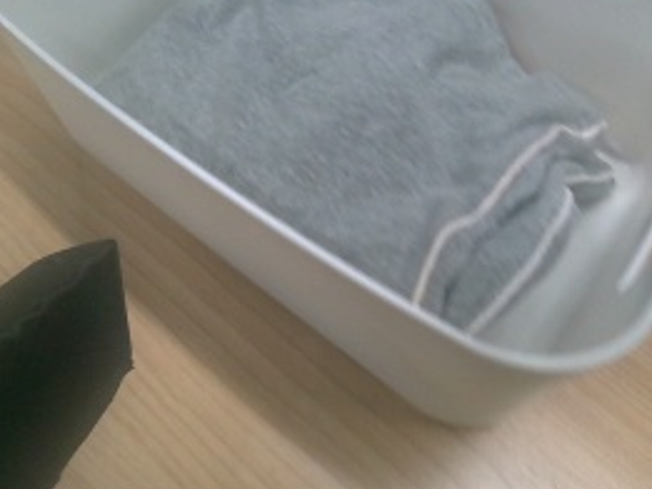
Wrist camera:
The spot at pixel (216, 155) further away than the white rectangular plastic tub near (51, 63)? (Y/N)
Y
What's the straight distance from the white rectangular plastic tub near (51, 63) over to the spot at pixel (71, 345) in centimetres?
13.7
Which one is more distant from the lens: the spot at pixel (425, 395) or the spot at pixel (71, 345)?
spot at pixel (425, 395)
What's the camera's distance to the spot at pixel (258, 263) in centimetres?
20.2
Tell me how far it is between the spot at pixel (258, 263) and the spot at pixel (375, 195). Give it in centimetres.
5.1
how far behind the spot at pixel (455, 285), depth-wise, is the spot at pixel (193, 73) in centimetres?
7.5
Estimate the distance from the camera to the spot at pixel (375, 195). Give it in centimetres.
20.5
